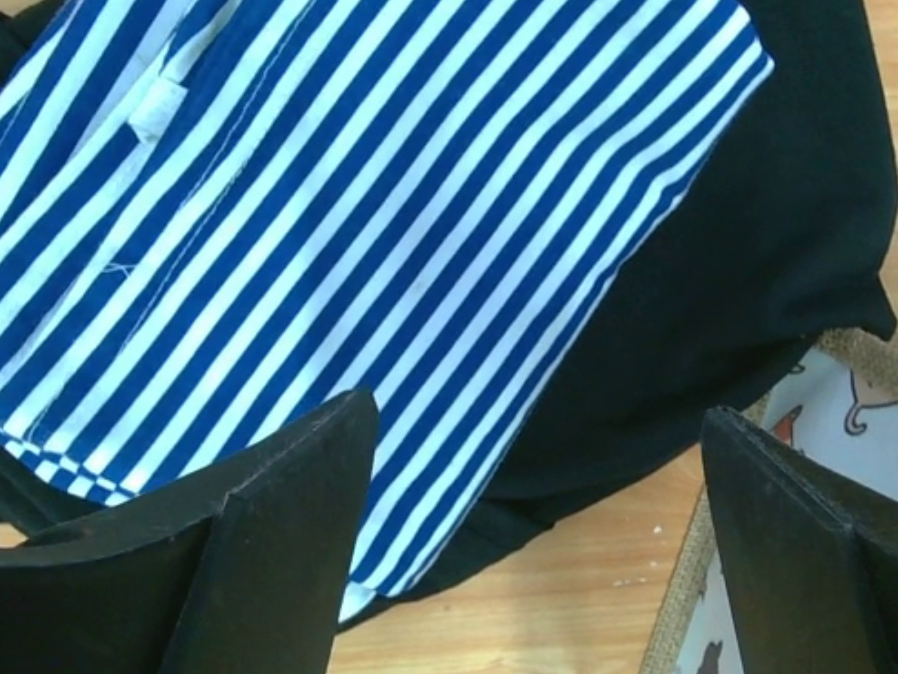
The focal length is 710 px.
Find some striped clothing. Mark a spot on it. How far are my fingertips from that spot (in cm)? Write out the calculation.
Where the fingertips would meet: at (534, 414), depth ~ 14.9 cm
Striped clothing: at (335, 138), depth ~ 17.5 cm
Forward = object depth - fingertip depth = 17.5 - 14.9 = 2.6 cm
Right of the fingertips ~ -4.9 cm
Down from the fingertips ~ -6.5 cm
Straight-line distance = sqrt(forward**2 + right**2 + down**2) = sqrt(2.6**2 + (-4.9)**2 + (-6.5)**2) = 8.5 cm
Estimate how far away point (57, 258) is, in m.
0.164
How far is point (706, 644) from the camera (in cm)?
25.3
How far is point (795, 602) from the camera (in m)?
0.093
